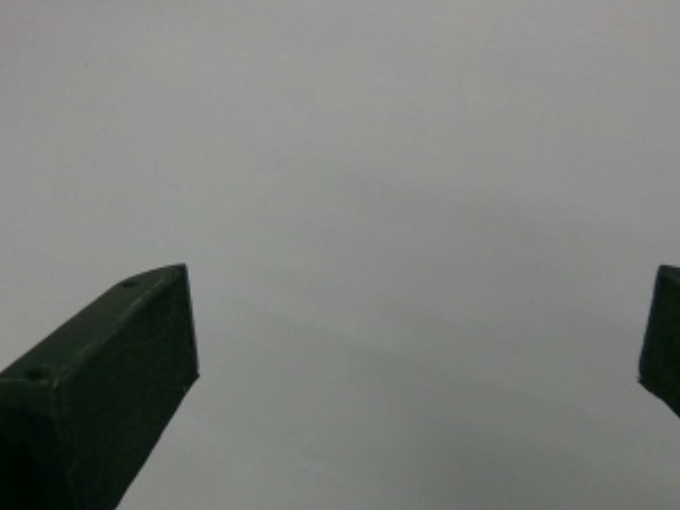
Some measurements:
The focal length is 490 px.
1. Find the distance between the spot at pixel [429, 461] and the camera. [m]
Its depth is about 0.132 metres.
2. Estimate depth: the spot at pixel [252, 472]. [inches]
Roughly 5.2 inches from the viewpoint.
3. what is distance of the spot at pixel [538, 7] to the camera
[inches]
It's roughly 10.5 inches from the lens.
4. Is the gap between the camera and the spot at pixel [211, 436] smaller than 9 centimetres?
no
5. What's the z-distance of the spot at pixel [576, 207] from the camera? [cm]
Roughly 18.2 centimetres.
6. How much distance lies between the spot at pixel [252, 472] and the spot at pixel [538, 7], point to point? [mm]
My estimate is 273 millimetres.
